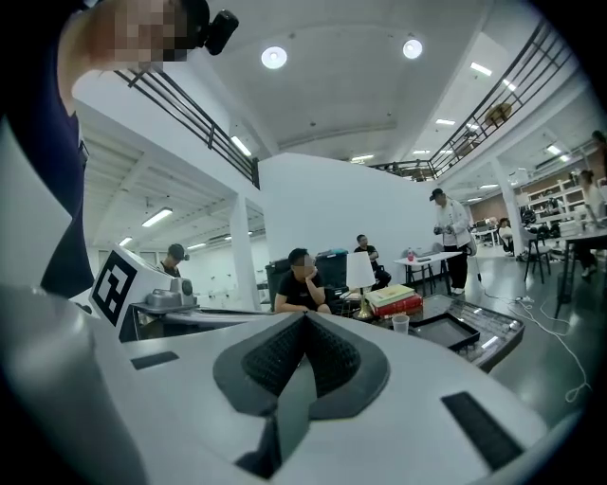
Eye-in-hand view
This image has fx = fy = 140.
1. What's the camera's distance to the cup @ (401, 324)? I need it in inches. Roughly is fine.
The camera is 18 in from the cup @ (401, 324).
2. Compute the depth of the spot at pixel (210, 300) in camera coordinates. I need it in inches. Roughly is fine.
It's about 212 in away.
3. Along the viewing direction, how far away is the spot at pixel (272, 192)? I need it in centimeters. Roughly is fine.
That's 315 cm.
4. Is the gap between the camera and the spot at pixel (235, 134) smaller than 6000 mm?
yep
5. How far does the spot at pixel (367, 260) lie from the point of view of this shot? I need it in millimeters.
Estimated at 707 mm.
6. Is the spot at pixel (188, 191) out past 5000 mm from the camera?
nope
